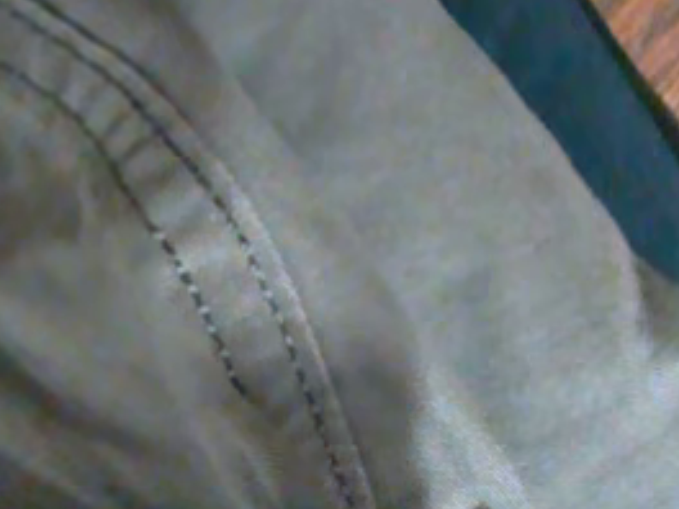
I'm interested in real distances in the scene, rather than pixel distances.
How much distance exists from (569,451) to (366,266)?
3.9 centimetres

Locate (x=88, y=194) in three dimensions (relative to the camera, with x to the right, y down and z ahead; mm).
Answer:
(-35, -8, 114)

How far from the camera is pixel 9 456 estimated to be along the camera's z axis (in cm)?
13.0

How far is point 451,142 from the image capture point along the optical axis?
117 mm

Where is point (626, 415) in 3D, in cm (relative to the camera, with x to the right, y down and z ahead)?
(4.0, 2.2, 11.6)

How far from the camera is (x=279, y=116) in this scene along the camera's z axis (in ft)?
0.378

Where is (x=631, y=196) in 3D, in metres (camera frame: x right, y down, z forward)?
(0.043, -0.008, 0.124)

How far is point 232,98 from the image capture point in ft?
0.370

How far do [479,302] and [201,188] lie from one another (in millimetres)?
41

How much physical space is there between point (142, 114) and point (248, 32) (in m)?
0.019

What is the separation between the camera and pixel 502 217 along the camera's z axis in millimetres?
117

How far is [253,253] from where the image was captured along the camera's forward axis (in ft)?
0.350

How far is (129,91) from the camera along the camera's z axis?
0.111 metres

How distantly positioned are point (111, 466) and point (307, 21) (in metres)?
0.072

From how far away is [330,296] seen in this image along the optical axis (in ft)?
0.352

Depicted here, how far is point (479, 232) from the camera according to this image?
0.380ft

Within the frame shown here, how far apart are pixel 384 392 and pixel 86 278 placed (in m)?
0.046

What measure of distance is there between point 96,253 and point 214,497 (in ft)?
0.130
